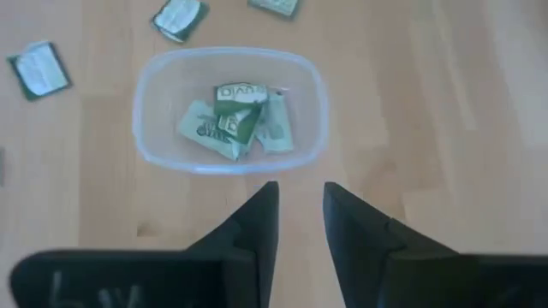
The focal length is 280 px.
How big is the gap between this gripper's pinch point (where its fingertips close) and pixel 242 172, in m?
0.14

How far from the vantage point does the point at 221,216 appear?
23.7 centimetres

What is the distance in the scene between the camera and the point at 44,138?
0.24 m

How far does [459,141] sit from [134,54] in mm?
324

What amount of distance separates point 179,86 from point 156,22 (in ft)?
0.27

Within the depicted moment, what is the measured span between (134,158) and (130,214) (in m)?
0.05

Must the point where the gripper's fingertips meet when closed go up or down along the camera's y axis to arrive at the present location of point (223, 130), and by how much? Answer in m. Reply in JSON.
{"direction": "up", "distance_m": 0.038}

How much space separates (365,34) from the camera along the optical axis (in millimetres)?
287

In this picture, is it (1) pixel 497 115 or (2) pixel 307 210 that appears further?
(1) pixel 497 115

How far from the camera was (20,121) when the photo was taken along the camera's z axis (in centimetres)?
24.1

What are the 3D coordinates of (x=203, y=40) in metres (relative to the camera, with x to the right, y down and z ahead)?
(-0.069, -0.111, 0.271)

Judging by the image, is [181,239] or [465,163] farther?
[465,163]

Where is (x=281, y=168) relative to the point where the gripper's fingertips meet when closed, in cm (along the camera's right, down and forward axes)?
(-0.4, -0.5, 14.1)

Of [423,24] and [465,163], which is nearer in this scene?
[465,163]

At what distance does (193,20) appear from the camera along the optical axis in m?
0.27

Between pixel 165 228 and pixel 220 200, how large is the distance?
5.0 cm

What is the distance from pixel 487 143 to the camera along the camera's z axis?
10.68 inches

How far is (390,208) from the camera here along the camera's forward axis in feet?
0.82

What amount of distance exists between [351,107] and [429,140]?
3.23 inches

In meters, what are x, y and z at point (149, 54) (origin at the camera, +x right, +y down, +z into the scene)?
(-0.119, -0.095, 0.264)

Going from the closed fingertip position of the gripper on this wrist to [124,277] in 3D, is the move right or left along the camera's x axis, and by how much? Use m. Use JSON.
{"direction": "left", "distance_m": 0.029}

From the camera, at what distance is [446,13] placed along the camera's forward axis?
30.1 cm

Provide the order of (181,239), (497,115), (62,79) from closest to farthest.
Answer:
(181,239)
(62,79)
(497,115)

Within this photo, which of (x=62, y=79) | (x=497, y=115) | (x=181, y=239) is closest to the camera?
(x=181, y=239)

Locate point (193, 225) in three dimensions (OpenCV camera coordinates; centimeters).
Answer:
(-6.8, 6.0, 23.4)

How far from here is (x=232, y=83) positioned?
0.25 meters

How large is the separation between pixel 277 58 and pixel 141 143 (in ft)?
0.41
